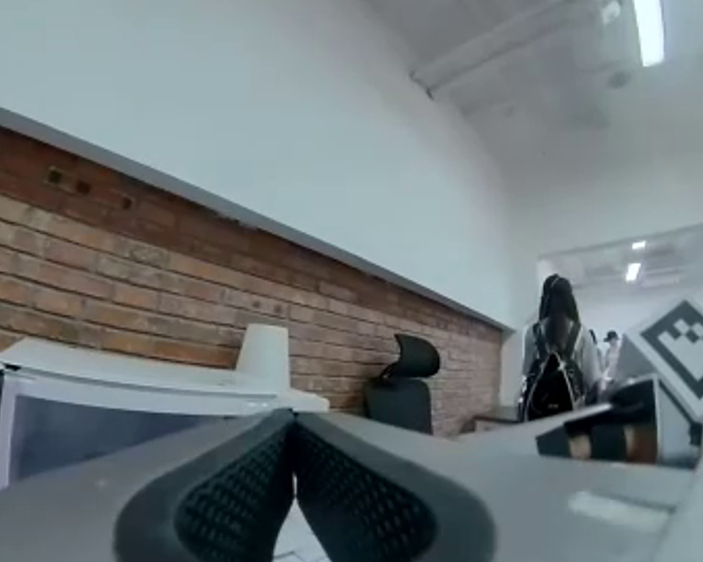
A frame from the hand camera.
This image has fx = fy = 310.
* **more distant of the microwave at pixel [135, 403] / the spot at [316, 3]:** The spot at [316, 3].
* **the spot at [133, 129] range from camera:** 0.57 meters.
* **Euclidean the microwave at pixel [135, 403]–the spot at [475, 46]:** 2.25 meters.
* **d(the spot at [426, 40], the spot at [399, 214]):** 1.53 meters.
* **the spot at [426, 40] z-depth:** 1.92 meters.
